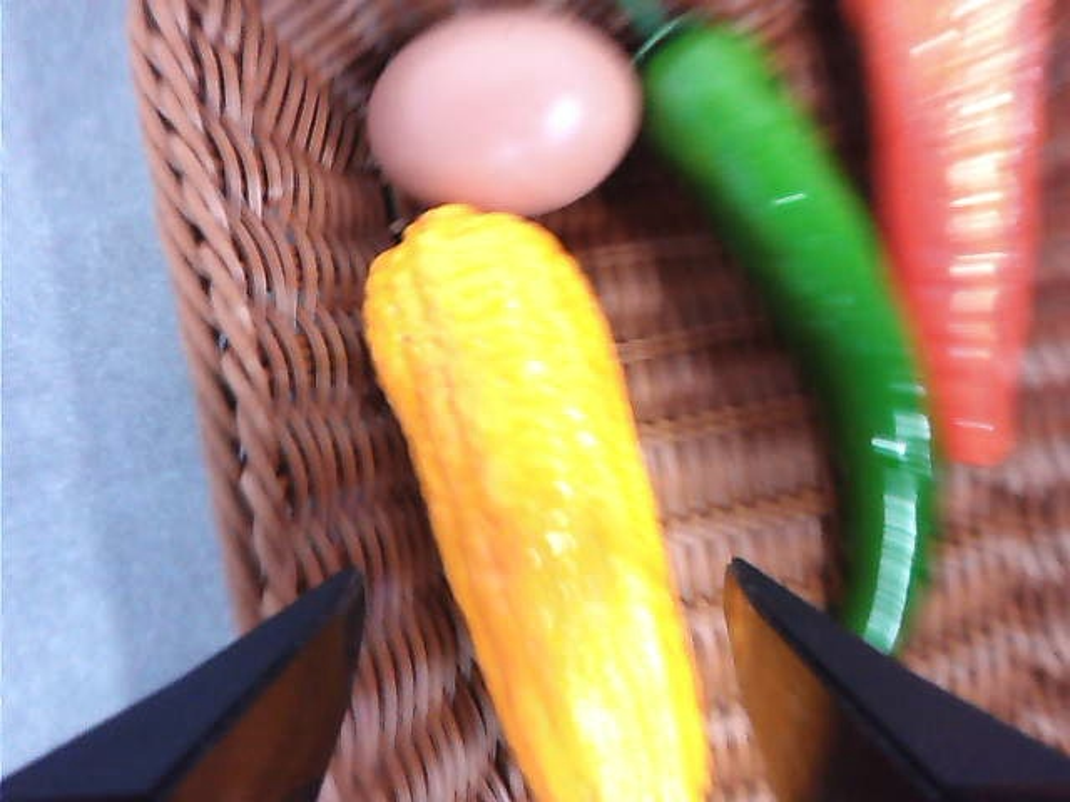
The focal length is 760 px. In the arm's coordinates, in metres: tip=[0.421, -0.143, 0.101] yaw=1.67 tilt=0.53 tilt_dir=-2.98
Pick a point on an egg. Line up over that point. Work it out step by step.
Egg: at (504, 109)
Spot straight below the gripper: (556, 577)
Gap right in the image ≈ -0.010 m
Gap up in the image ≈ 0.097 m
Image right, in the arm's axes = (cos(yaw), sin(yaw)) = (cos(1.67), sin(1.67)) = (-0.099, 0.995)
Image up, in the arm's axes = (-sin(yaw), cos(yaw)) = (-0.995, -0.099)
Move = gap right × image right + gap up × image up = -0.010 × (-0.099, 0.995) + 0.097 × (-0.995, -0.099) = (-0.096, -0.020) m
Goal = tip + move = (0.421, -0.143) + (-0.096, -0.020) = (0.325, -0.163) m
Length of the move = √((-0.096)² + (-0.020)²) = 0.098 m
Lined up before the move (within 0.02 m)? 0.098 ≥ 0.02, so no
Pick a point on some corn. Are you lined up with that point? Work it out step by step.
Corn: at (535, 670)
Spot straight below the gripper: (556, 577)
Gap right in the image ≈ -0.004 m
Gap up in the image ≈ -0.017 m
Image right, in the arm's axes = (cos(yaw), sin(yaw)) = (cos(1.67), sin(1.67)) = (-0.099, 0.995)
Image up, in the arm's axes = (-sin(yaw), cos(yaw)) = (-0.995, -0.099)
Move = gap right × image right + gap up × image up = -0.004 × (-0.099, 0.995) + (-0.017) × (-0.995, -0.099) = (0.017, -0.002) m
Goal = tip + move = (0.421, -0.143) + (0.017, -0.002) = (0.438, -0.145) m
Length of the move = √(0.017² + (-0.002)²) = 0.017 m
Lined up (within 0.02 m)? 0.017 < 0.02, so yes
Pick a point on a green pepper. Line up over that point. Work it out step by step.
Green pepper: at (803, 284)
Spot straight below the gripper: (556, 577)
Gap right in the image ≈ 0.054 m
Gap up in the image ≈ 0.062 m
Image right, in the arm's axes = (cos(yaw), sin(yaw)) = (cos(1.67), sin(1.67)) = (-0.099, 0.995)
Image up, in the arm's axes = (-sin(yaw), cos(yaw)) = (-0.995, -0.099)
Move = gap right × image right + gap up × image up = 0.054 × (-0.099, 0.995) + 0.062 × (-0.995, -0.099) = (-0.067, 0.048) m
Goal = tip + move = (0.421, -0.143) + (-0.067, 0.048) = (0.354, -0.095) m
Length of the move = √((-0.067)² + 0.048²) = 0.082 m
Lined up before the move (within 0.02 m)? 0.082 ≥ 0.02, so no
